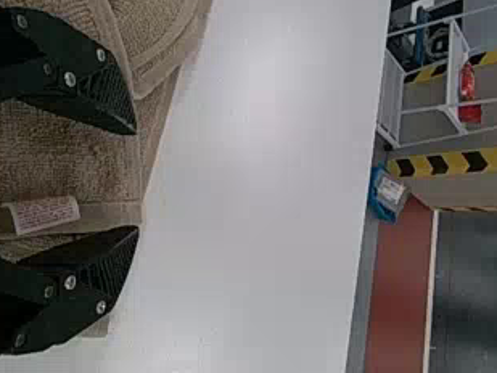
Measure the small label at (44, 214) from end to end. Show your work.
Real size ≈ 3.2 cm
Edge pixels: (13, 218), (77, 211)
Size in the image = √((77 − 13)² + (218 − 211)²) = 64 px
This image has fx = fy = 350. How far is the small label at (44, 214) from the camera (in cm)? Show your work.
Depth = focal length × real size ÷ size in the image = 350 × 3.2 ÷ 64 = 17.5 cm
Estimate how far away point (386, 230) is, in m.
2.180
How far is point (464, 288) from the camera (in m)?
3.198
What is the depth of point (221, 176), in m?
0.271
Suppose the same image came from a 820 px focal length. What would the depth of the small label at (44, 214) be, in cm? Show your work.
Depth = focal length × real size ÷ size in the image = 820 × 3.2 ÷ 64 = 41.0 cm
